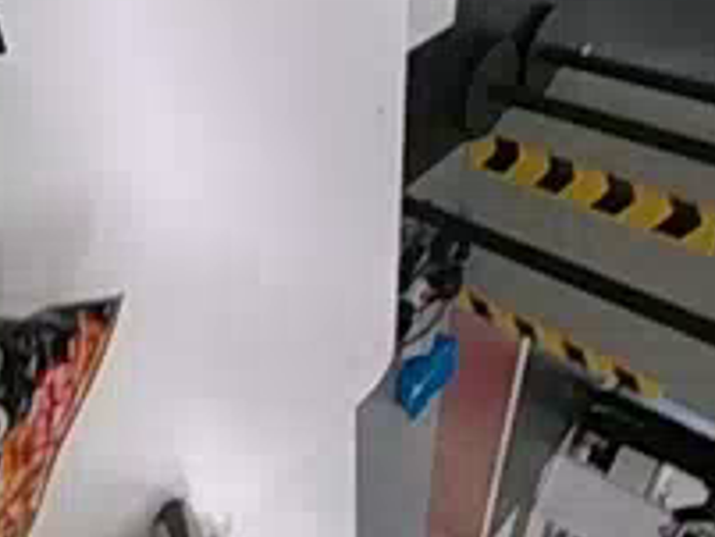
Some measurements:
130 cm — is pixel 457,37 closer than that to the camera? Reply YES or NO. NO.
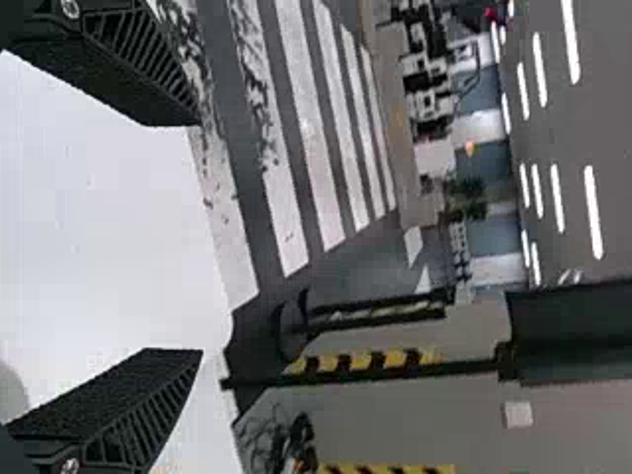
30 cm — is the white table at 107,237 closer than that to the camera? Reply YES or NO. NO.
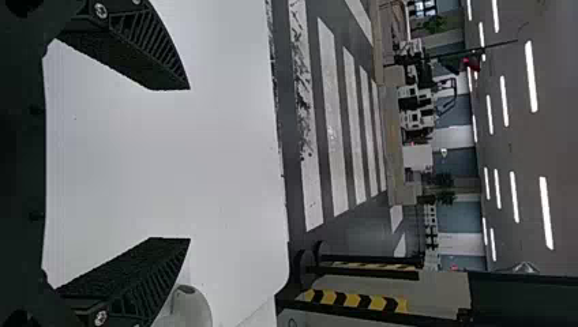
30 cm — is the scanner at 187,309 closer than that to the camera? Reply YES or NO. NO.
